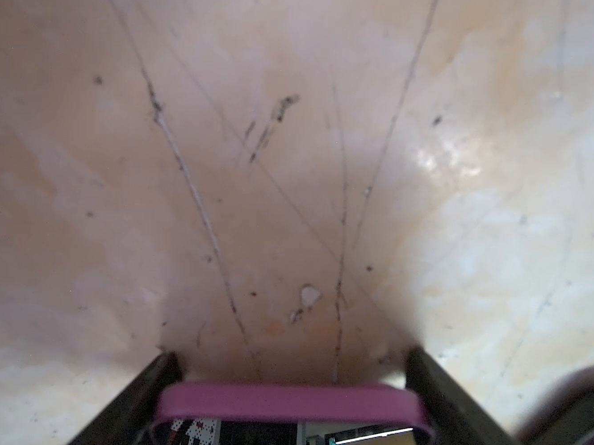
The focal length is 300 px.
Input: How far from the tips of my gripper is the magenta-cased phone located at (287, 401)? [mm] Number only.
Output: 18
